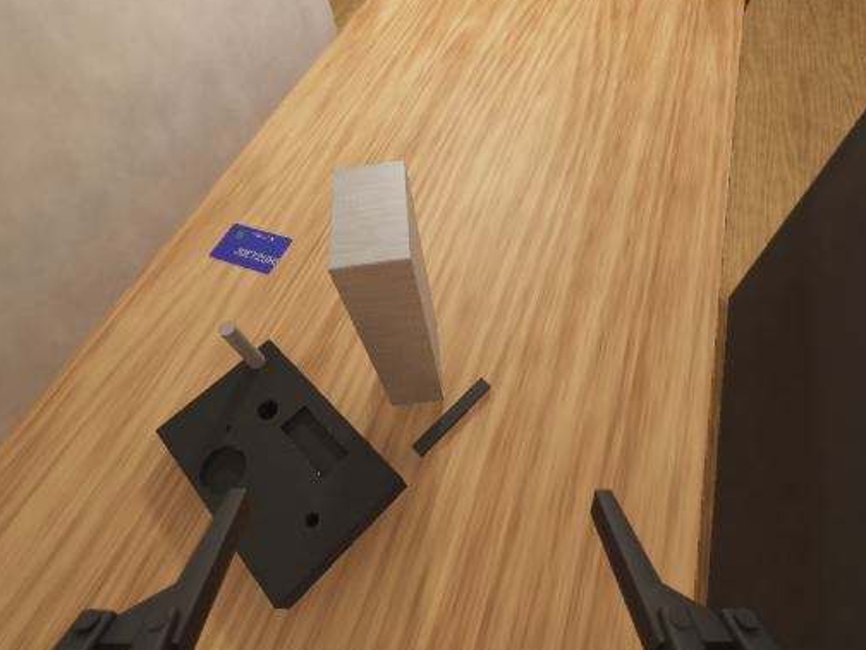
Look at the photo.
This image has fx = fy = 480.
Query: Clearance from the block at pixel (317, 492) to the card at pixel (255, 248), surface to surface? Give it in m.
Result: 0.106
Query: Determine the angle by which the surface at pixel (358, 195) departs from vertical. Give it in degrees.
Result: 90
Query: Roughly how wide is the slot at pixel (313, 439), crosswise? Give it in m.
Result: 0.027
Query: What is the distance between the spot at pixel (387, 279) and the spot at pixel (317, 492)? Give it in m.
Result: 0.193
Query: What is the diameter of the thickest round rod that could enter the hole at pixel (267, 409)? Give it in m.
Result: 0.018
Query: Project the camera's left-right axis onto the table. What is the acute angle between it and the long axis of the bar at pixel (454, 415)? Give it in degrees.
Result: 44
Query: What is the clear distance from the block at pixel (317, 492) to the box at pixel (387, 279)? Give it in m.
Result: 0.038
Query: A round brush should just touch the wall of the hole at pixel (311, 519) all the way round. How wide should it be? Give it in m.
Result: 0.011
